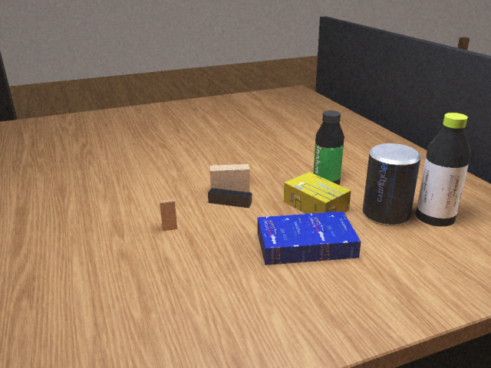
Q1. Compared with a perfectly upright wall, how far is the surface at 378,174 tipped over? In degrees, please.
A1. Roughly 0 degrees.

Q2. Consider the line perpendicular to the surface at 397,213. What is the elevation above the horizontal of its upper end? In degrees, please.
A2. Roughly 0 degrees.

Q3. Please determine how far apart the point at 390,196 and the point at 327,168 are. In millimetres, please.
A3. Roughly 146 millimetres.

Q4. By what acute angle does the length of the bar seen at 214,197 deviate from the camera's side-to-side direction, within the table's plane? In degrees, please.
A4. Roughly 15 degrees.

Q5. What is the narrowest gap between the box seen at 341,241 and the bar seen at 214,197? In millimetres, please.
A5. Roughly 76 millimetres.

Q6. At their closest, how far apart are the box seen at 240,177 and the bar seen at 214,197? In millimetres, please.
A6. Roughly 5 millimetres.

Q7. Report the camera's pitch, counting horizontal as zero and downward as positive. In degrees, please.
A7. Roughly 27 degrees.

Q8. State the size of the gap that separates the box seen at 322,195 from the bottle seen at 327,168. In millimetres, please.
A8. Roughly 24 millimetres.

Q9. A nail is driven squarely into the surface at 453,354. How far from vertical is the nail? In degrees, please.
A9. Roughly 90 degrees.

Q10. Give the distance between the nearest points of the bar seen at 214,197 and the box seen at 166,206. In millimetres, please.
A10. Roughly 85 millimetres.

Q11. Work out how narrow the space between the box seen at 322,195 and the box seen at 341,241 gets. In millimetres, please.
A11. Roughly 12 millimetres.

